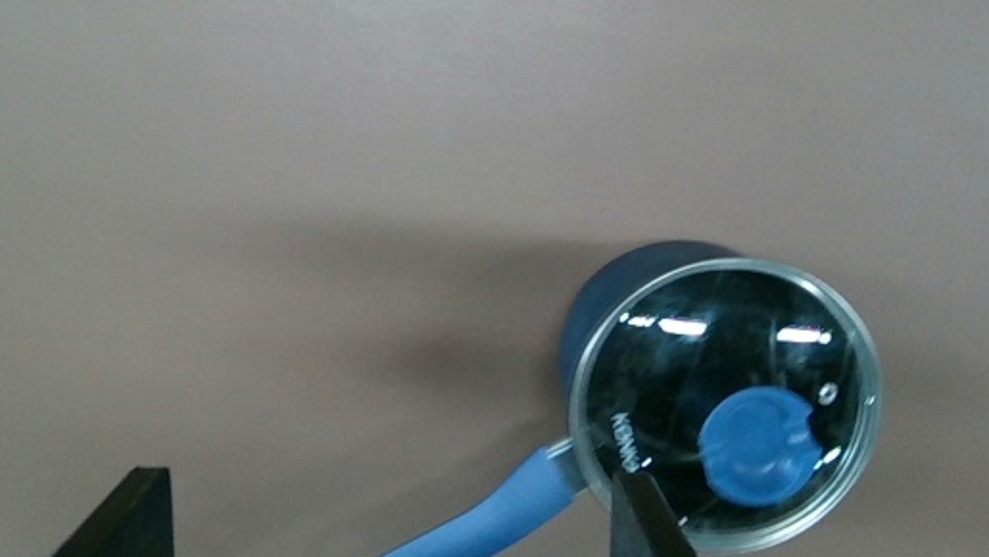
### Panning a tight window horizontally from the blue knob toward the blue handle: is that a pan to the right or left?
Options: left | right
left

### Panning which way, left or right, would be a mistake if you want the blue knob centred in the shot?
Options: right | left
left

